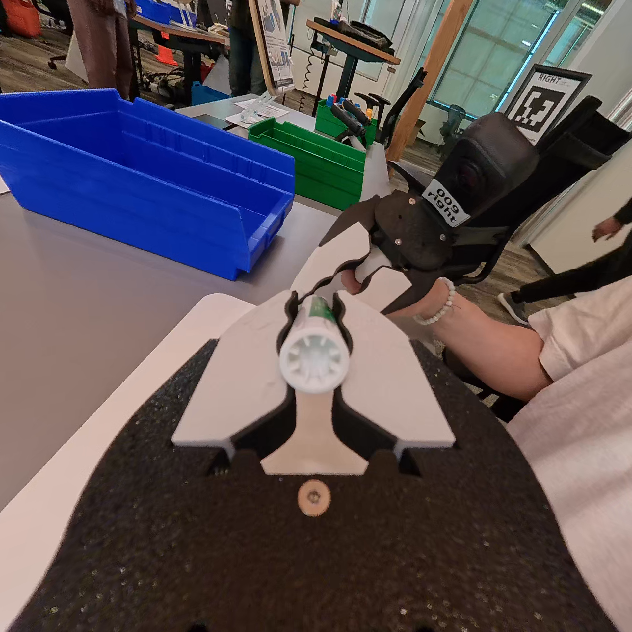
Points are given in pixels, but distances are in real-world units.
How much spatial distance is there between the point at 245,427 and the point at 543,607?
5.8 centimetres

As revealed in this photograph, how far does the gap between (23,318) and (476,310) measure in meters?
0.479

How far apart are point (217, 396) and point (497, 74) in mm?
6861

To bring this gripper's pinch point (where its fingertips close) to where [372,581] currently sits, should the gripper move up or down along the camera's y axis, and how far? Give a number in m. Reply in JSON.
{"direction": "down", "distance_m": 0.051}

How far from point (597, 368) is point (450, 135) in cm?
606.7

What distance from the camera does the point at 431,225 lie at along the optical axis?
0.225m

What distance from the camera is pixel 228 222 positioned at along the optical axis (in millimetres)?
265

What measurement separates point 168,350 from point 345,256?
0.181 meters

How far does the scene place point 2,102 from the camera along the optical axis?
0.273 m

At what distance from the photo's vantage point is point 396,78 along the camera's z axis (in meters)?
4.684

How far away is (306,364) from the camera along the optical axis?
0.067m

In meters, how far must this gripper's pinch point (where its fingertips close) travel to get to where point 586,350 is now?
0.357

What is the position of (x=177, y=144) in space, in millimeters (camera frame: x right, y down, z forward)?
(-215, -268, 413)

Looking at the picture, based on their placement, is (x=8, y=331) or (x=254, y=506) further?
(x=8, y=331)

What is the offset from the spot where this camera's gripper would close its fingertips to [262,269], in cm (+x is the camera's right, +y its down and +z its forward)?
(-7.3, -5.3, 21.9)

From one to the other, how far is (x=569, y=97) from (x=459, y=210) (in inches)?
63.68

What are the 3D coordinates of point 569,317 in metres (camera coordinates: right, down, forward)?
(0.317, 0.001, 0.331)

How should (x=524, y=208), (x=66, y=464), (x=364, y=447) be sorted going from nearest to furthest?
(x=364, y=447)
(x=66, y=464)
(x=524, y=208)

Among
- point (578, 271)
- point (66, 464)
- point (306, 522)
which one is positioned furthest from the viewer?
point (578, 271)

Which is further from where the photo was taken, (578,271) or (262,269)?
(578,271)

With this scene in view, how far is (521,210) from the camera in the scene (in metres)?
0.966

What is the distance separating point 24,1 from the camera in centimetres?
308.3

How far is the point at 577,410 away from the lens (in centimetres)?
26.8

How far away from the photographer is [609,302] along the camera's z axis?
0.302 metres

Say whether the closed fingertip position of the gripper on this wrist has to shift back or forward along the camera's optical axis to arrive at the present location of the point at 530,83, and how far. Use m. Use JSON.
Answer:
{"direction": "forward", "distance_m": 1.086}

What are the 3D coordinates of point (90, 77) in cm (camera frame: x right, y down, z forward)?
(-151.2, -159.8, 177.4)
